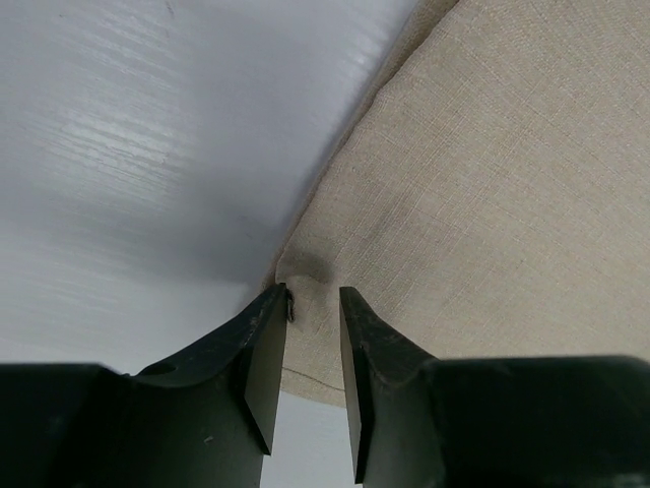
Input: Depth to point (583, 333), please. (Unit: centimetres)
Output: Close to 20.2cm.
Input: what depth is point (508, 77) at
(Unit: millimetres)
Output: The depth is 132mm.
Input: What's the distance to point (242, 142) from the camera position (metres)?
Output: Somewhere near 0.128m.
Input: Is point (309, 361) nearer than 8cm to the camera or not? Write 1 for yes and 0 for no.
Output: 0
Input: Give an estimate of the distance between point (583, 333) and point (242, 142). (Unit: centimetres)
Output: approx 19.2cm
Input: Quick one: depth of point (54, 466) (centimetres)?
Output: Around 3.0cm.
